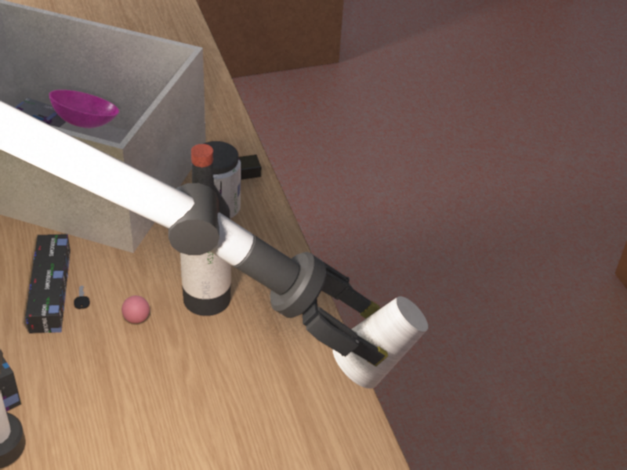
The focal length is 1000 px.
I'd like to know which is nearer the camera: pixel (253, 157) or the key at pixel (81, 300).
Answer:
the key at pixel (81, 300)
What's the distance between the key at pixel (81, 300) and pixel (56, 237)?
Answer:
0.12 m
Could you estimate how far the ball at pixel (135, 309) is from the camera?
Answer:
1.52 m
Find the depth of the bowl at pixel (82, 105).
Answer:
1.78 m
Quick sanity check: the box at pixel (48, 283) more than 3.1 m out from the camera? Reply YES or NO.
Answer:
NO
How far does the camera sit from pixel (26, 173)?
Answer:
1.62 m
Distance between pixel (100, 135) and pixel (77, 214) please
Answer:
0.28 m
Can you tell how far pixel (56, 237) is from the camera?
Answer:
1.62 m
